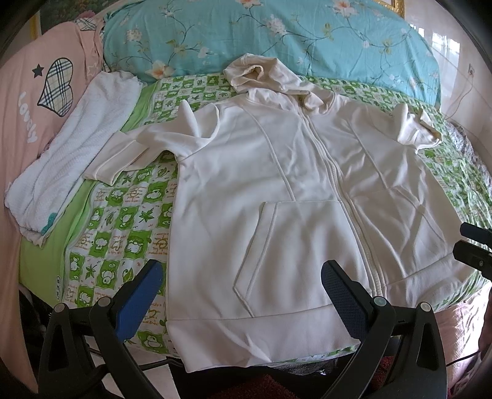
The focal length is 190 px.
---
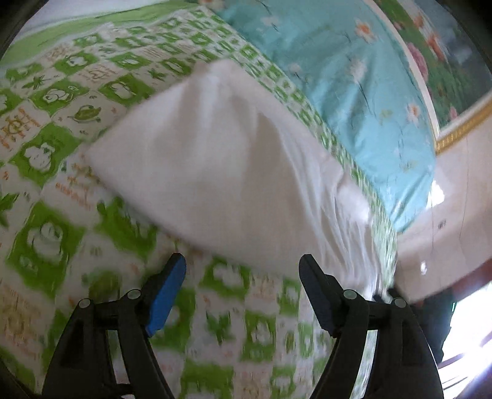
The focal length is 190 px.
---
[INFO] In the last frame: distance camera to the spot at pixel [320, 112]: 450 mm
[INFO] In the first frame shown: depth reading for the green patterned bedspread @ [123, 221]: 266 mm
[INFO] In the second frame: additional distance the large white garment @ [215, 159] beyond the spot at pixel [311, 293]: 61 mm
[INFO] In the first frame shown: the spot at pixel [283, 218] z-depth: 255 mm
